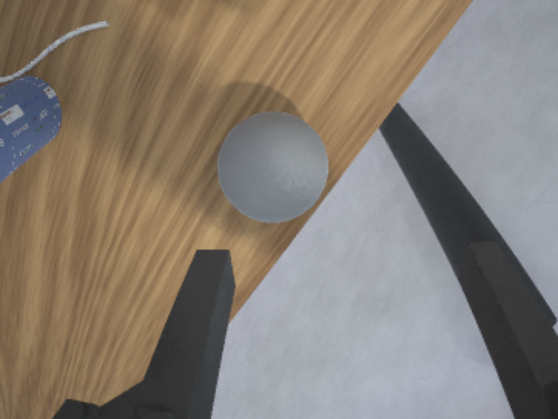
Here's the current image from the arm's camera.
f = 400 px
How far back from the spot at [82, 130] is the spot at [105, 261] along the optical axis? 62 millimetres
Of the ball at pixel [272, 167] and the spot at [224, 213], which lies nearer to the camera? the ball at pixel [272, 167]
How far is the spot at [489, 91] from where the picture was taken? 630 millimetres
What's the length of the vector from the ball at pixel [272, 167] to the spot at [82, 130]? 155 millimetres
